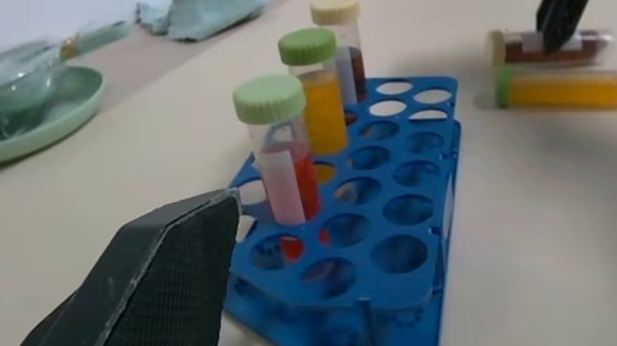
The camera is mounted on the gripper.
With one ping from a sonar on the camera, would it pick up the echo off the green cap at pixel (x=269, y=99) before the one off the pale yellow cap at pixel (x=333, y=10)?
yes
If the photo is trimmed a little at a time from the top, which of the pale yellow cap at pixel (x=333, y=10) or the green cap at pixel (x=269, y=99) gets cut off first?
the pale yellow cap
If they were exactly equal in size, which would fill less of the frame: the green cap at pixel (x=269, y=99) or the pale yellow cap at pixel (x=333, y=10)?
the pale yellow cap
